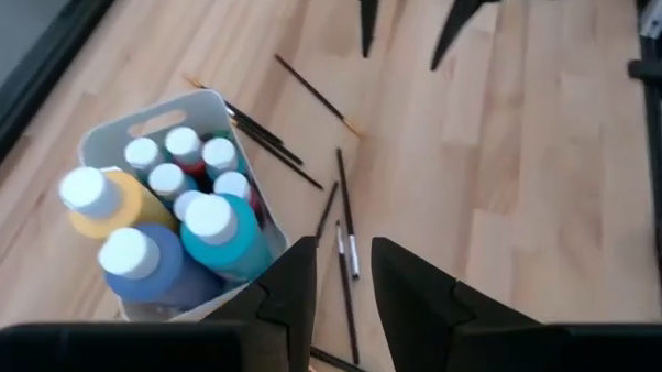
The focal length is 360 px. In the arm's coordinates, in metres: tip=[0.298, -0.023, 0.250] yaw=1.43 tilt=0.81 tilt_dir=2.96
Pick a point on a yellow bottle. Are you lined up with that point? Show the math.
Yellow bottle: pixel (110, 203)
Where the gripper would land if lowered vertically: (315, 332)
Offset right in the image ≈ -0.135 m
Offset up in the image ≈ 0.063 m
Image right, in the arm's axes = (cos(yaw), sin(yaw)) = (cos(1.43), sin(1.43)) = (0.140, 0.990)
Image up, in the arm's axes = (-sin(yaw), cos(yaw)) = (-0.990, 0.140)
Move = offset right * image right + offset up * image up = -0.135 * (0.140, 0.990) + 0.063 * (-0.990, 0.140) = (-0.081, -0.125) m
Target = tip + move = (0.298, -0.023) + (-0.081, -0.125) = (0.217, -0.148) m
Length of the move = sqrt((-0.081)^2 + (-0.125)^2) = 0.149 m
Lined up (within 0.02 m)? 0.149 >= 0.02, so no
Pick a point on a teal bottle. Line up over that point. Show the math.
Teal bottle: pixel (223, 239)
Where the gripper would land if lowered vertically: (315, 332)
Offset right in the image ≈ -0.061 m
Offset up in the image ≈ 0.040 m
Image right, in the arm's axes = (cos(yaw), sin(yaw)) = (cos(1.43), sin(1.43)) = (0.140, 0.990)
Image up, in the arm's axes = (-sin(yaw), cos(yaw)) = (-0.990, 0.140)
Move = offset right * image right + offset up * image up = -0.061 * (0.140, 0.990) + 0.040 * (-0.990, 0.140) = (-0.048, -0.055) m
Target = tip + move = (0.298, -0.023) + (-0.048, -0.055) = (0.250, -0.078) m
Length of the move = sqrt((-0.048)^2 + (-0.055)^2) = 0.073 m
Lined up before moving (within 0.02 m)? 0.073 >= 0.02, so no
